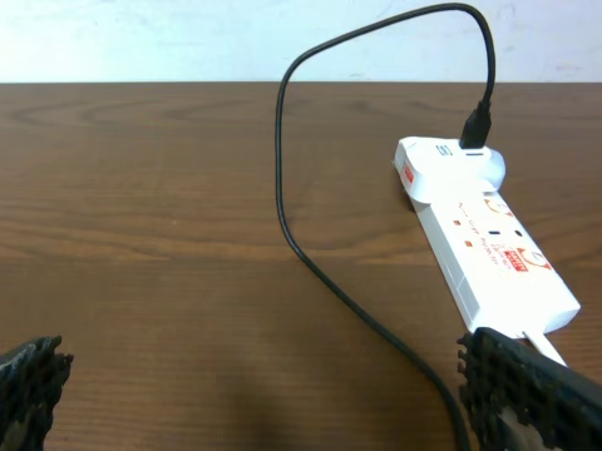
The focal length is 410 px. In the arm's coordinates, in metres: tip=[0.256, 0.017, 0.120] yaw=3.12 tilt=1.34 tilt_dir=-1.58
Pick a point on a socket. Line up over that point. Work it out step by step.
Socket: pixel (488, 244)
Spot straight below the gripper: below the image
Gap right in the image ≈ 0.152 m
Gap up in the image ≈ 0.149 m
Image right, in the arm's axes = (cos(yaw), sin(yaw)) = (cos(3.12), sin(3.12)) = (-1.000, 0.022)
Image up, in the arm's axes = (-sin(yaw), cos(yaw)) = (-0.022, -1.000)
Move = gap right × image right + gap up × image up = 0.152 × (-1.000, 0.022) + 0.149 × (-0.022, -1.000) = (-0.155, -0.146) m
Goal = tip + move = (0.256, 0.017) + (-0.155, -0.146) = (0.101, -0.129) m
Distance to move = √((-0.155)² + (-0.146)²) = 0.213 m
Already lined up (within 0.02 m)? 0.213 ≥ 0.02, so no
